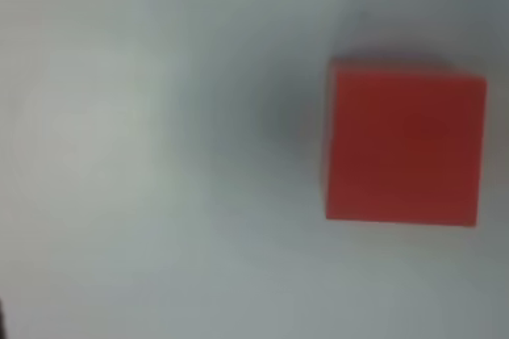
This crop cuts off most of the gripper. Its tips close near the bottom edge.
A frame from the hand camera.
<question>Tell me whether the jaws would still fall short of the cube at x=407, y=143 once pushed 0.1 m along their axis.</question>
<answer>no</answer>
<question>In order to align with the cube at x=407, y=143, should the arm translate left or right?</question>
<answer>right</answer>
